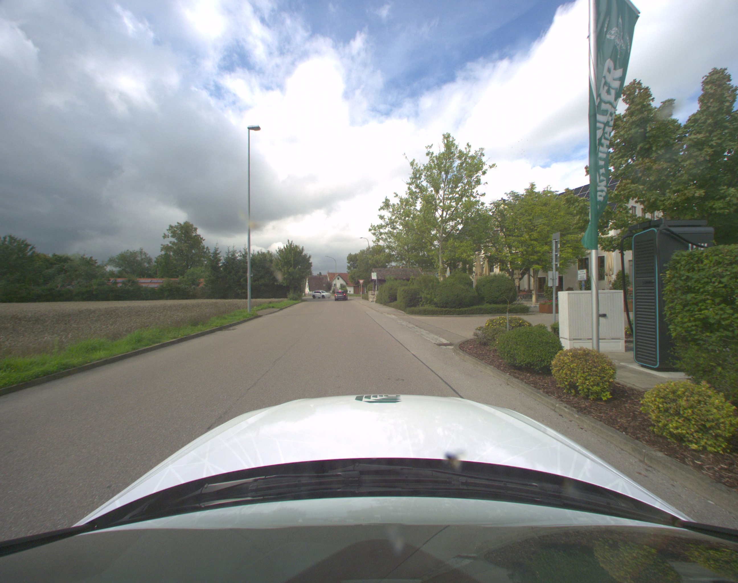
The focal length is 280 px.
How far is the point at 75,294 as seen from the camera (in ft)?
126

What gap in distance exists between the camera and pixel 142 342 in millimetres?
8199

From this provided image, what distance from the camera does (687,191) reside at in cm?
613

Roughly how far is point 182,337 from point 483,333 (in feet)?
31.9

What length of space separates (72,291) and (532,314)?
5606 centimetres

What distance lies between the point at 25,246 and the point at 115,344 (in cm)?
5554

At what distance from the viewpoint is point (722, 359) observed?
9.02 feet

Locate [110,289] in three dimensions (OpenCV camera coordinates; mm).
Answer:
(-37803, 3, 39550)

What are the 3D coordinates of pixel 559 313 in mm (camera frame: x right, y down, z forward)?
(4102, 517, 6115)

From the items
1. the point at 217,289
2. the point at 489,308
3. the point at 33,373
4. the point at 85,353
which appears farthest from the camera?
the point at 217,289

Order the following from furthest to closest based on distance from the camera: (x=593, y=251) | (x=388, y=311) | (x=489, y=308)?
(x=388, y=311), (x=489, y=308), (x=593, y=251)

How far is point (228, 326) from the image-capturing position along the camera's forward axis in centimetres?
1305

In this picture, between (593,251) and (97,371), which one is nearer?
(593,251)

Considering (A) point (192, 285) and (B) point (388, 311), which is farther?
(A) point (192, 285)

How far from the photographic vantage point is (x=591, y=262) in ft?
14.2

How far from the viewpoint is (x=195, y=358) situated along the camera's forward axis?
6735mm

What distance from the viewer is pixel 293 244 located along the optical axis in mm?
43782

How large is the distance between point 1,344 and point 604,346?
12836 mm

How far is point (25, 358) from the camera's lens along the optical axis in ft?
18.0

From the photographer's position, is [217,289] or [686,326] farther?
[217,289]

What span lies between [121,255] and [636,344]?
94.2 meters

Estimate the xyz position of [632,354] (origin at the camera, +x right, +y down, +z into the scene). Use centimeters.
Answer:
(441, 109, 472)

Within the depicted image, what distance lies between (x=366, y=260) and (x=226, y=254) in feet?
76.2
